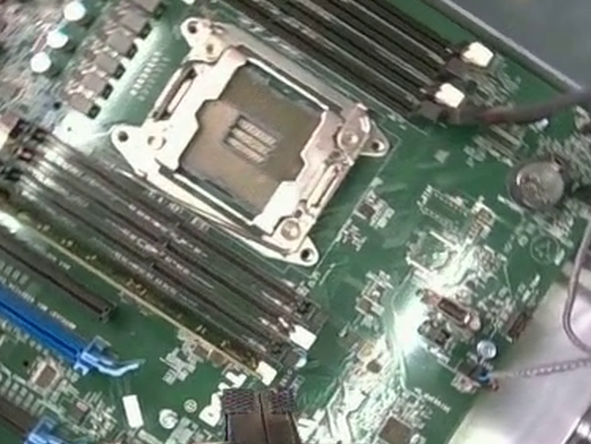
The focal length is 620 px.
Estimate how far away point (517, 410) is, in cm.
28.4
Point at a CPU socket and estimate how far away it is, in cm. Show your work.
Position in the image: (248, 141)
Edge pixels: (167, 87), (333, 193)
Span in the image = sqrt((333 - 167)**2 + (193 - 87)**2) = 197 px
Physical span ~ 8.4 cm
Distance from the camera = focal length * physical span / span in the image = 620 * 8.4 / 197 = 26.4 cm
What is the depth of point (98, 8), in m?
0.270
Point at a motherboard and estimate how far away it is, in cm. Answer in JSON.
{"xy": [182, 184], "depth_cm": 26.9}
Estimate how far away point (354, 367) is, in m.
0.269
